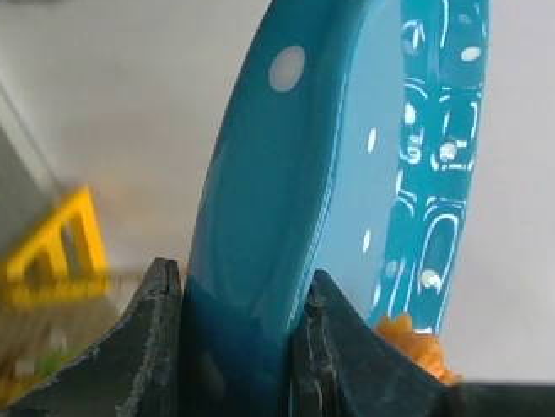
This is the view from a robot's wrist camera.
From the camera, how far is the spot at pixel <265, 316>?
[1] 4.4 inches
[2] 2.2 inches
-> 1
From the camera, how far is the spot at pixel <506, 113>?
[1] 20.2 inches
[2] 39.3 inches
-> 1
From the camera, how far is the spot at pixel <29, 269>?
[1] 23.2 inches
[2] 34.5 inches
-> 1
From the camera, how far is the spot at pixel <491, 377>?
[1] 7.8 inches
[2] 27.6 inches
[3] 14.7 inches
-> 2
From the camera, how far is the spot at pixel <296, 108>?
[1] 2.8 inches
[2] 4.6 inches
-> 2
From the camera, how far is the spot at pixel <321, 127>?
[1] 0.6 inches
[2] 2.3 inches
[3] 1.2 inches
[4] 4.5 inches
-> 4
